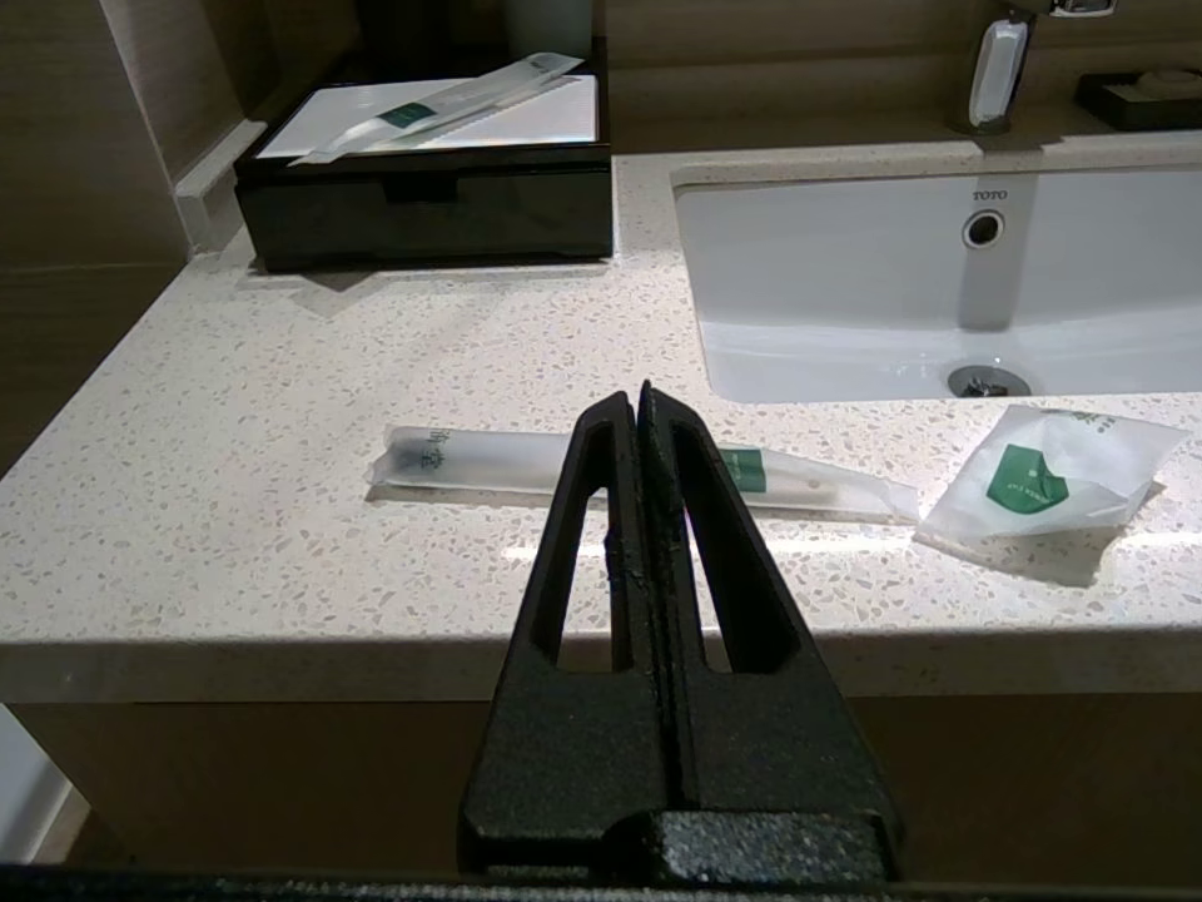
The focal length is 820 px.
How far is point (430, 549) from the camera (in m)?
0.309
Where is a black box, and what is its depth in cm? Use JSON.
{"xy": [476, 204], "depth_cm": 46.0}
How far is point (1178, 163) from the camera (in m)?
0.582
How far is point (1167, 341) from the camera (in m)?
0.627
